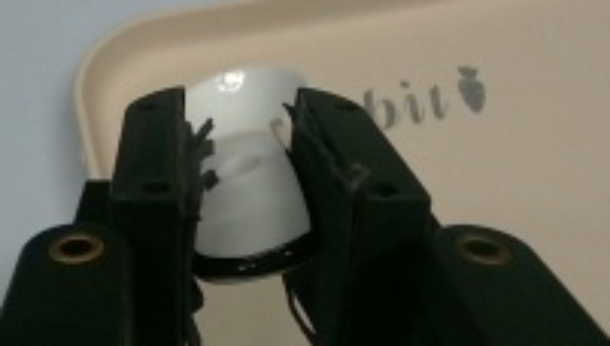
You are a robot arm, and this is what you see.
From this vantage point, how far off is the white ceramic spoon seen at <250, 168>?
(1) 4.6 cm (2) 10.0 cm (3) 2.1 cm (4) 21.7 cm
(2) 10.0 cm
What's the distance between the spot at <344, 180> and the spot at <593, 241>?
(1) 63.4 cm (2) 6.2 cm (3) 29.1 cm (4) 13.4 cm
(4) 13.4 cm
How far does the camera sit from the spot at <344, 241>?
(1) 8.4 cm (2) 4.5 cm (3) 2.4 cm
(1) 8.4 cm
